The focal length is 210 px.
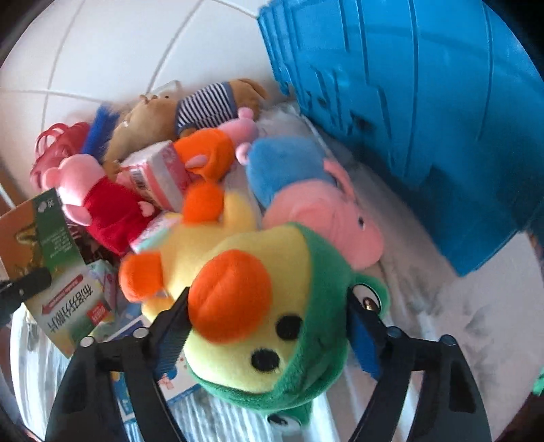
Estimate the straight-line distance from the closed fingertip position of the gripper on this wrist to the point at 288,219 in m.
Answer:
0.053

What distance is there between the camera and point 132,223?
0.716 ft

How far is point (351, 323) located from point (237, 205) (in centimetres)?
12.0

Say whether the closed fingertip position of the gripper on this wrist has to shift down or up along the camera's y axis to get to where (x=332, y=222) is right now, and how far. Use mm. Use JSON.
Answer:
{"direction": "up", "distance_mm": 43}

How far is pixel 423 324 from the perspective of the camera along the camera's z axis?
143mm

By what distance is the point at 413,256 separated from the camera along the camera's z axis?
190 mm

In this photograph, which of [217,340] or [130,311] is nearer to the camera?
[217,340]

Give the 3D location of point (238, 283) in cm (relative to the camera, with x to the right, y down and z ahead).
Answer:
(-1.3, 2.3, 9.0)

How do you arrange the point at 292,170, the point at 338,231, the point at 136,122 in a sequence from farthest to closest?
the point at 136,122
the point at 292,170
the point at 338,231

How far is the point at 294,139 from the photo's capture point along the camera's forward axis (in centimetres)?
22.6

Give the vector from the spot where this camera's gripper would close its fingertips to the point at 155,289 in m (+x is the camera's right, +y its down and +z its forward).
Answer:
(-0.090, 0.009, 0.015)

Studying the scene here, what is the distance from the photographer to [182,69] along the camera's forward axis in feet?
1.426

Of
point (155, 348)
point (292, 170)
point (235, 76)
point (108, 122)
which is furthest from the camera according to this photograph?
point (235, 76)

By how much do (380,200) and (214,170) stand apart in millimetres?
238

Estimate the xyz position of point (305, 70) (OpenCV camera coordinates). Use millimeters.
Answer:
(55, -236, 236)

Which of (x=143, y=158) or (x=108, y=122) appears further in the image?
(x=108, y=122)

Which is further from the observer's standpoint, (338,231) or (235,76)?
(235,76)

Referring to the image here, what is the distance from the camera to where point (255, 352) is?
8.6cm

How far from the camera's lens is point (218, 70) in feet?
1.540

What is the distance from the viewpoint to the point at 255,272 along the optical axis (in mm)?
95

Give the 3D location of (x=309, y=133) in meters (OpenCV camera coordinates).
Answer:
(0.084, -0.200, 0.384)

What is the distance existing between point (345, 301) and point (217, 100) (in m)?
0.515

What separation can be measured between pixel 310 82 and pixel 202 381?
1.145 ft

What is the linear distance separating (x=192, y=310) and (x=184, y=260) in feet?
0.204

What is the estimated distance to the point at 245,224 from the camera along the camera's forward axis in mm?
163

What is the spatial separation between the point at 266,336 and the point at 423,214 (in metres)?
0.220

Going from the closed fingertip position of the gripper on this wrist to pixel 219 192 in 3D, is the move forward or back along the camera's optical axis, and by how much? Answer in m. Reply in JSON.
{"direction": "forward", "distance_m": 0.041}
